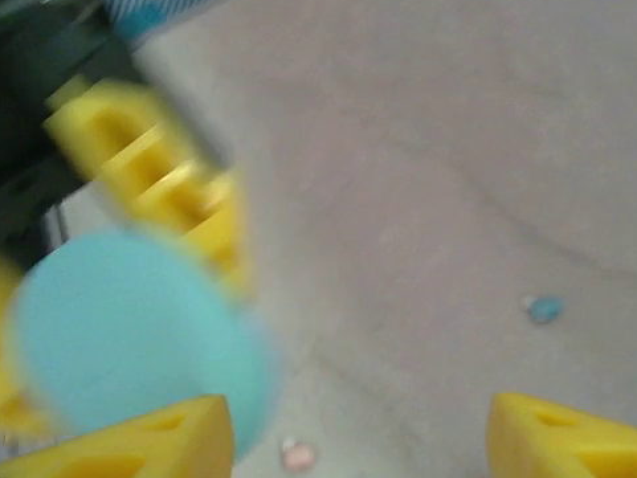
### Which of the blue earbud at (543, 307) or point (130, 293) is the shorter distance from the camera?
Point (130, 293) is closer to the camera.

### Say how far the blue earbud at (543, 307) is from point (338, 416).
Close to 16.9cm.

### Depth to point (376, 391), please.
Looks like 38.4cm.

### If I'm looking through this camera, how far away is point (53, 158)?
That's 16.0cm.

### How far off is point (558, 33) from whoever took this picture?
It's 47.4cm away.

